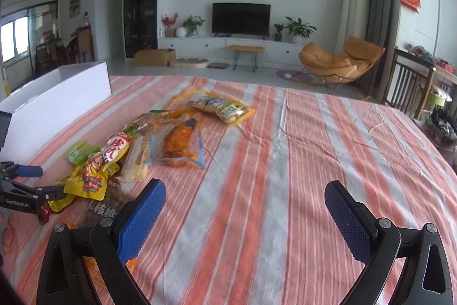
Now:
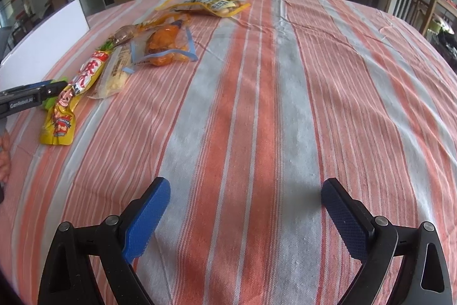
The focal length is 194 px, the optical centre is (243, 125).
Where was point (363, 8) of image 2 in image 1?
[358, 105]
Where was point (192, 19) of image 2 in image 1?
[204, 120]
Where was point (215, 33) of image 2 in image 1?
[222, 142]
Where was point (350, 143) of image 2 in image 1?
[314, 247]
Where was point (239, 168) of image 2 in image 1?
[228, 260]
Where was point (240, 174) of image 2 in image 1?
[228, 264]
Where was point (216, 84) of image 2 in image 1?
[218, 194]
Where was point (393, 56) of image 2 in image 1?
[375, 160]
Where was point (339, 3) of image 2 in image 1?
[336, 103]
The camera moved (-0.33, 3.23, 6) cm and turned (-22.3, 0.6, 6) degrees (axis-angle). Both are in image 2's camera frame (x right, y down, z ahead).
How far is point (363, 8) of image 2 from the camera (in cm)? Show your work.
Match in image 1: (358, 105)
Lens distortion: too large to triangulate
Depth by eye ≈ 35.4 cm
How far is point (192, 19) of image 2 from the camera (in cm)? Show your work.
Match in image 1: (204, 120)
Lens distortion: too large to triangulate
Depth by eye ≈ 26.6 cm
